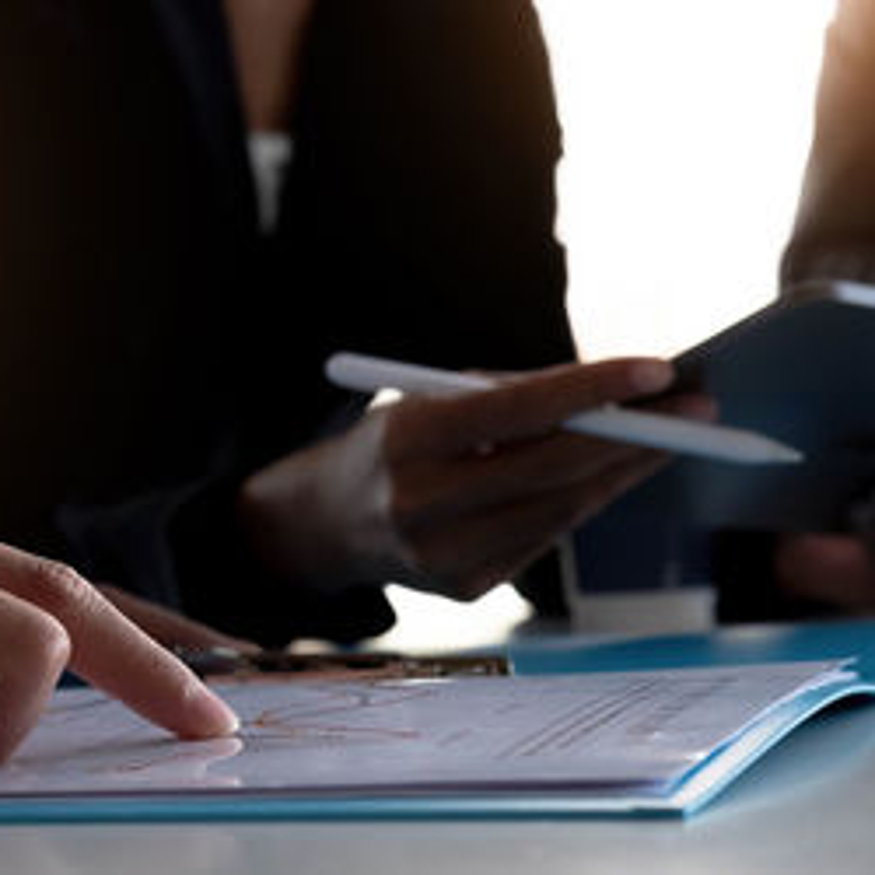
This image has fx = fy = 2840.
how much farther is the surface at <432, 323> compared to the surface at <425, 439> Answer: 0.9 ft
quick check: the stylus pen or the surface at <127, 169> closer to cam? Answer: the stylus pen
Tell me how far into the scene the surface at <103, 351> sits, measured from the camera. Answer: 4.2 ft
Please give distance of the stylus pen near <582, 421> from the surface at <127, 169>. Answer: 1.3 ft
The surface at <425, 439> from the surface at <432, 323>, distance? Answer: 0.9 ft
